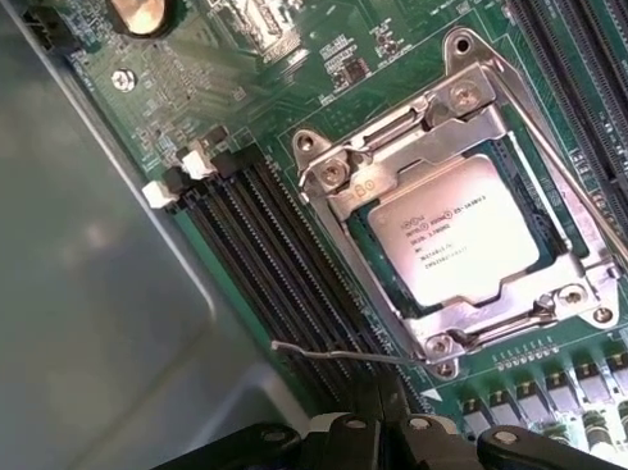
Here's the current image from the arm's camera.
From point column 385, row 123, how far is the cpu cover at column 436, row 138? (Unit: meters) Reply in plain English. In the real scene, point column 385, row 123 and the cpu cover at column 436, row 138 are separated by 0.016 m, point to point.
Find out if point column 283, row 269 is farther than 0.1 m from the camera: Yes.
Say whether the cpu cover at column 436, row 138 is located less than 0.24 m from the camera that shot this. Yes.
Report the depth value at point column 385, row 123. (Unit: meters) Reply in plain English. Relative to the camera, point column 385, row 123 sits at a depth of 0.152 m.
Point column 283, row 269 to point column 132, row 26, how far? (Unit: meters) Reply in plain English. Taking depth into account, point column 283, row 269 and point column 132, row 26 are 0.095 m apart.
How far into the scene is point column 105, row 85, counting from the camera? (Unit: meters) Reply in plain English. From the viewpoint of this photo, point column 105, row 85 is 0.183 m away.
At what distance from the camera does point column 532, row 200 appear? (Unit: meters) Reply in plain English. The camera's distance to point column 532, row 200 comes out to 0.145 m.
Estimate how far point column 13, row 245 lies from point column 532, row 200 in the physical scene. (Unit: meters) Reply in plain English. Point column 532, row 200 and point column 13, row 245 are 0.147 m apart.
